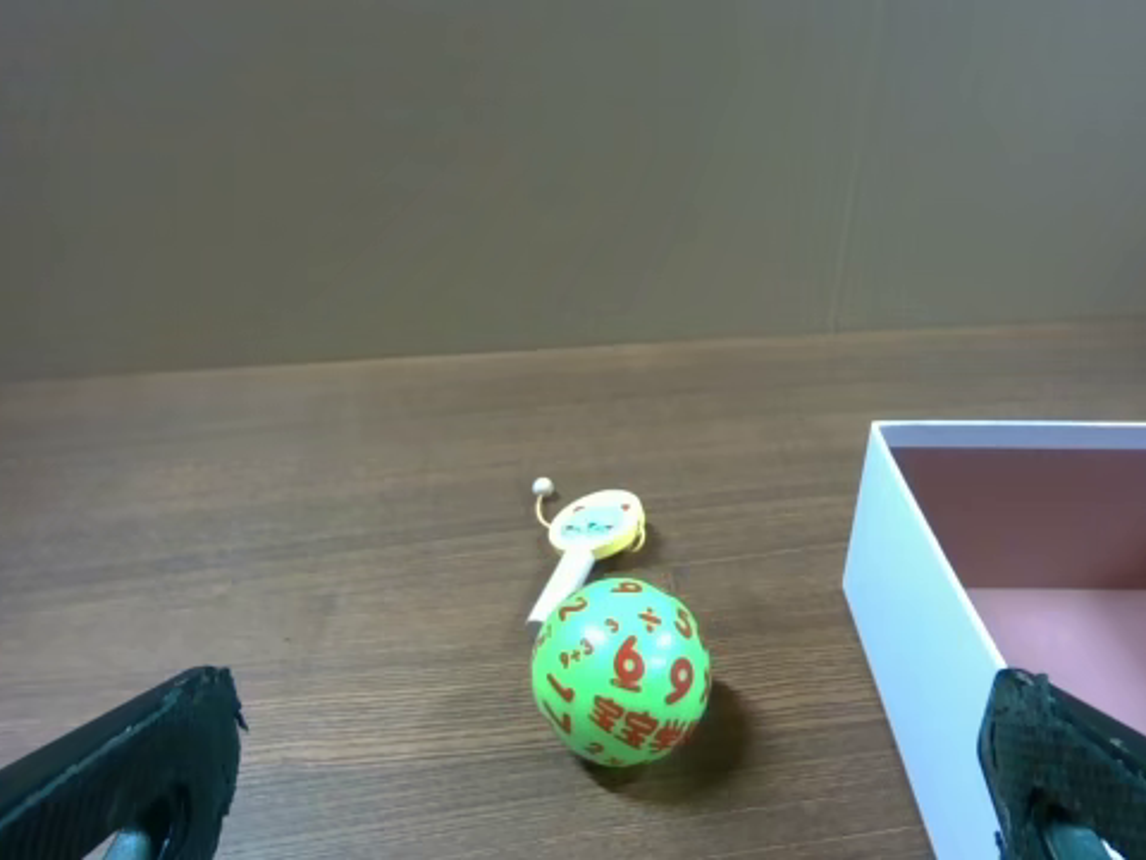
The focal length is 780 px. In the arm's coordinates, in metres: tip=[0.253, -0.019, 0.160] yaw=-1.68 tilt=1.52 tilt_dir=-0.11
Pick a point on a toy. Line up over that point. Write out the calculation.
Toy: at (621, 658)
Where the gripper would land: below the picture
Gap right in the picture ≈ 0.003 m
Gap up in the picture ≈ 0.121 m
Picture right, in the arm's axes = (cos(yaw), sin(yaw)) = (cos(-1.68), sin(-1.68)) = (-0.109, -0.994)
Picture up, in the arm's axes = (-sin(yaw), cos(yaw)) = (0.994, -0.109)
Move = gap right × picture right + gap up × picture up = 0.003 × (-0.109, -0.994) + 0.121 × (0.994, -0.109) = (0.120, -0.016) m
Goal = tip + move = (0.253, -0.019) + (0.120, -0.016) = (0.373, -0.035) m
Length of the move = √(0.120² + (-0.016)²) = 0.121 m
Lined up already (within 0.02 m)? 0.121 ≥ 0.02, so no
